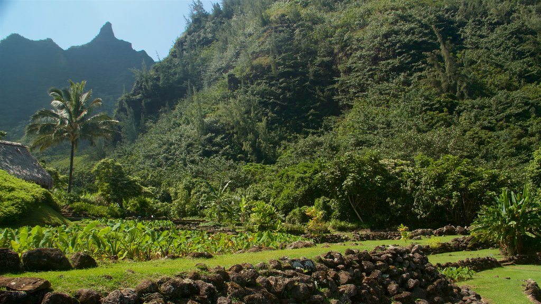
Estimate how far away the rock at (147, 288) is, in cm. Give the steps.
Edge pixels: (134, 289), (157, 285)
Physical size: about 28.5 cm
Apparent size = sqrt((157 - 134)^2 + (289 - 285)^2) = 23 px
Focal length: about 370 px
Depth = focal length * physical size / apparent size = 370 * 28.5 / 23 = 458.5 cm
